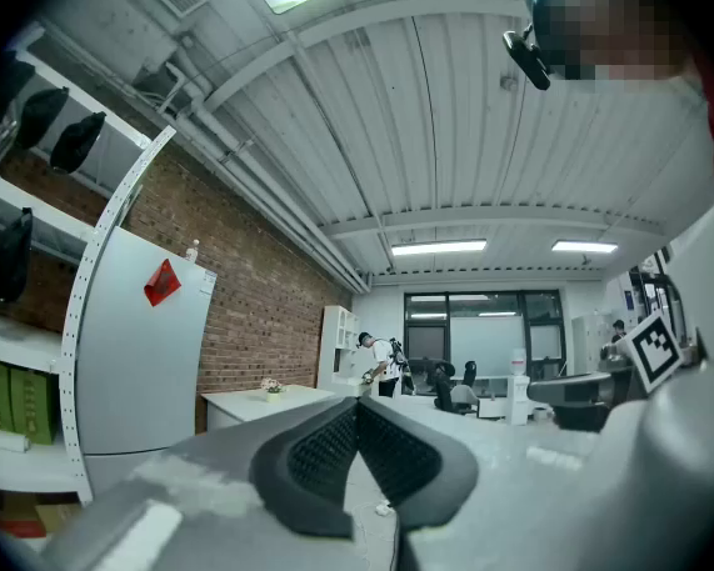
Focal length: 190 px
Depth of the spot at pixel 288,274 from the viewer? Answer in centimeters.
~221.4 cm.
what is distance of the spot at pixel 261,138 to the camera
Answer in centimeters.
~136.4 cm.
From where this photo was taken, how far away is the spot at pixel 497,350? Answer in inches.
~120.3 in.
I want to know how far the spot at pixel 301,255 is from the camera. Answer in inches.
~98.4 in.
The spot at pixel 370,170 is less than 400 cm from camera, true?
Yes.
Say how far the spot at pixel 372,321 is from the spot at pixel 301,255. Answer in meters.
~2.044 m.
